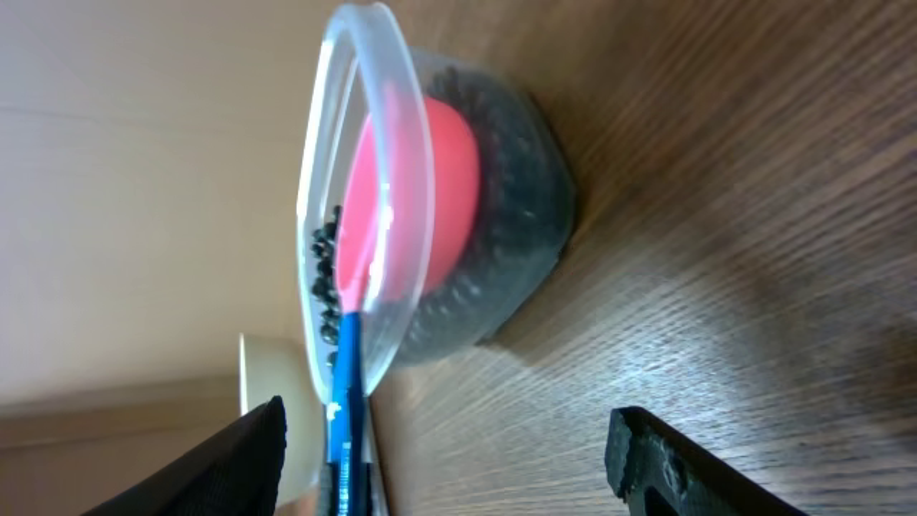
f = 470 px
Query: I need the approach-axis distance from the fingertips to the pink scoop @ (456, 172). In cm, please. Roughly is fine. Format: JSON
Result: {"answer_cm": 7}
